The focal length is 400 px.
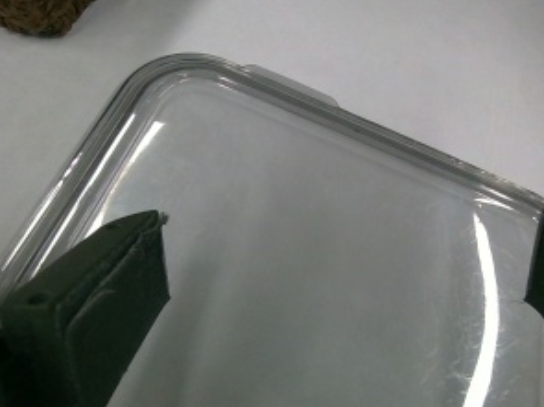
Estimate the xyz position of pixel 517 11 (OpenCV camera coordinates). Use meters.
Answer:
(0.148, -0.116, 0.228)

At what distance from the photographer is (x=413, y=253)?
0.503 feet

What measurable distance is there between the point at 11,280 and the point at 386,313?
0.392 ft

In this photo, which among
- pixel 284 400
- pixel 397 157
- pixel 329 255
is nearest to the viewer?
pixel 284 400

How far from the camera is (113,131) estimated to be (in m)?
0.15

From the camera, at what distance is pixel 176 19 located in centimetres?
17.3

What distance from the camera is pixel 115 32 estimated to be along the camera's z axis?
6.49 inches

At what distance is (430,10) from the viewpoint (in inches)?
8.30

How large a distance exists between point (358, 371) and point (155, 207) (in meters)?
0.09

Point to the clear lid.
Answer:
(305, 201)

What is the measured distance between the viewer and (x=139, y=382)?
0.12 m

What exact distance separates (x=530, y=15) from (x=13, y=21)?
265mm

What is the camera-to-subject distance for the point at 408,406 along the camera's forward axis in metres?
0.13

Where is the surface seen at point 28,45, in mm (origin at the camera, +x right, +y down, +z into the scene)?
(-89, -59, 155)

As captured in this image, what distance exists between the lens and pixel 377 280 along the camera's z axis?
0.480 ft

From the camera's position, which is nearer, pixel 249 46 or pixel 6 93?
pixel 6 93

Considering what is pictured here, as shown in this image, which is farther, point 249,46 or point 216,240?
point 249,46
